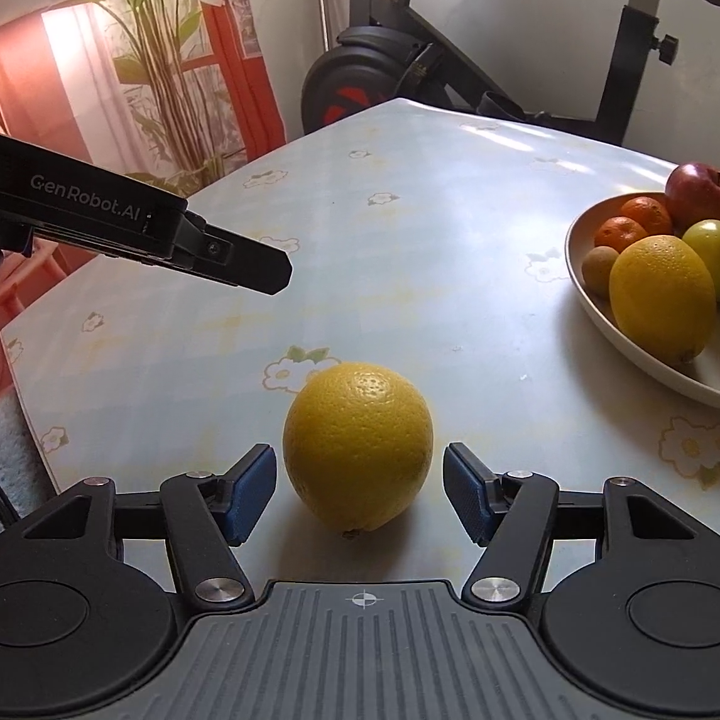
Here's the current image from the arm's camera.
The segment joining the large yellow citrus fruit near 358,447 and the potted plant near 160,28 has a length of 0.807 m.
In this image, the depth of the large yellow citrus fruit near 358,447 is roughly 0.128 m.
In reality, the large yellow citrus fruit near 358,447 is 0.047 m wide.
